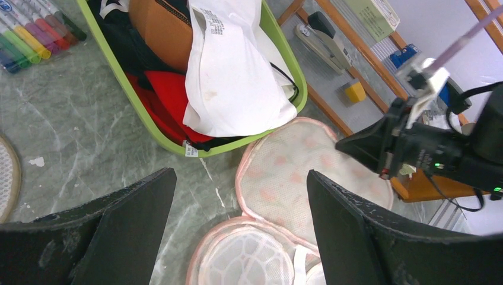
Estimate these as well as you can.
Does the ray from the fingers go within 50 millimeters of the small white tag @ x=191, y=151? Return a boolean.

false

